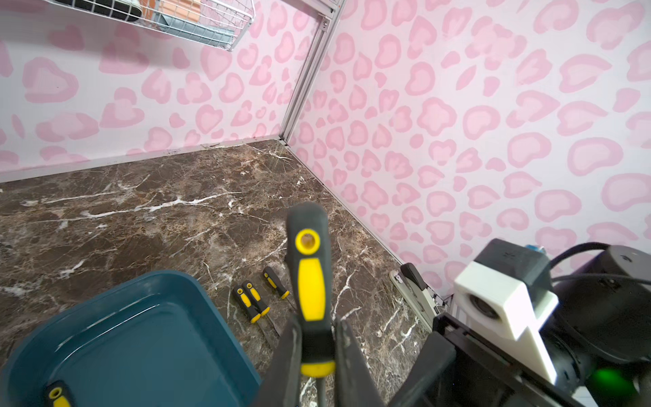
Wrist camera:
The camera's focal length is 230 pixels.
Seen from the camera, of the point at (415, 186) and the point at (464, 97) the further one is the point at (415, 186).
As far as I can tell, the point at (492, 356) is 17.0 centimeters from the camera.
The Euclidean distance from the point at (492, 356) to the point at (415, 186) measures 52.6 centimeters.
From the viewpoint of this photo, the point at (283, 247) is 49.1 centimeters away.
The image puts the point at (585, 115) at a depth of 43.2 centimeters.
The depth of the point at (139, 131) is 47.3 centimeters.
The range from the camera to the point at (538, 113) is 46.8 centimeters.
